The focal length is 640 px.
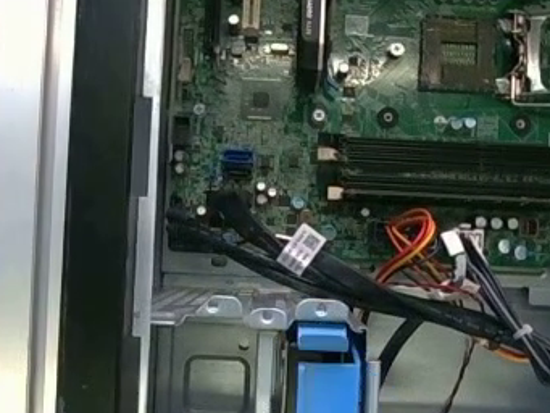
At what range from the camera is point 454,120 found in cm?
35.1

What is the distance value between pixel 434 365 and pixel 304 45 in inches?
7.85

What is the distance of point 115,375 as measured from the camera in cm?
19.7

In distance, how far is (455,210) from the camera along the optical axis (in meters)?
0.353

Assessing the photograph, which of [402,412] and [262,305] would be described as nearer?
[262,305]

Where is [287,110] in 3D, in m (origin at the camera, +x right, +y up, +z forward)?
(0.007, 0.053, 0.359)

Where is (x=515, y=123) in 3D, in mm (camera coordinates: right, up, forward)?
(135, 47, 359)

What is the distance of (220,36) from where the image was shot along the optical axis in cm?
35.7

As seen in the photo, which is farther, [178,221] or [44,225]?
[44,225]

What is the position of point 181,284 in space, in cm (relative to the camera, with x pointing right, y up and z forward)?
(-5.3, -4.5, 36.6)

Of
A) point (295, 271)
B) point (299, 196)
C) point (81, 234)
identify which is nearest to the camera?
point (81, 234)

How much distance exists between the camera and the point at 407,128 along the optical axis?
36.0cm

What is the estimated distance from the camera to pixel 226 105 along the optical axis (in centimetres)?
35.9

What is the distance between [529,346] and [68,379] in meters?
0.206

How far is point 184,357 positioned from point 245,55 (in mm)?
175

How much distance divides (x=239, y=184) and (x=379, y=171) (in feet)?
0.253

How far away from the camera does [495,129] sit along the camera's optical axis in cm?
35.9

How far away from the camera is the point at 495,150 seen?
35.2cm

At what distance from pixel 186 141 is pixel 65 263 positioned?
0.532ft

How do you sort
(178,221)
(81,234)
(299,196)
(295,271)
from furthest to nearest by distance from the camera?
(299,196) → (178,221) → (295,271) → (81,234)

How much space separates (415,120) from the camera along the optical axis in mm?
360

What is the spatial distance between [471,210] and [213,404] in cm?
18.3
